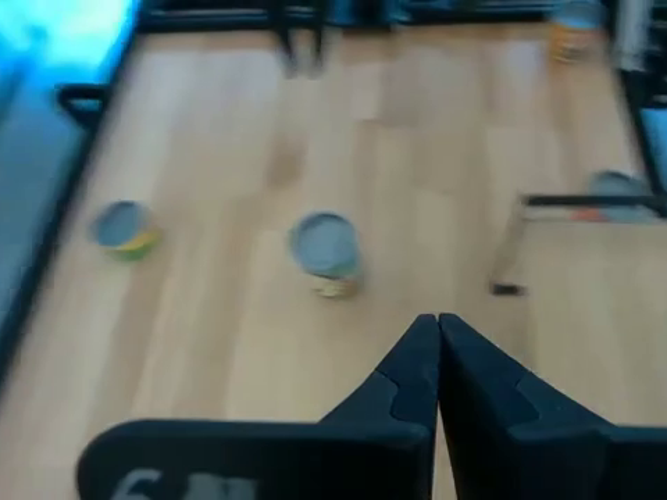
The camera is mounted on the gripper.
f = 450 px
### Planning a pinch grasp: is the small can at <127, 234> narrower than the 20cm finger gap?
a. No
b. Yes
b

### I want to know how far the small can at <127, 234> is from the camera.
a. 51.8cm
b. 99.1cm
a

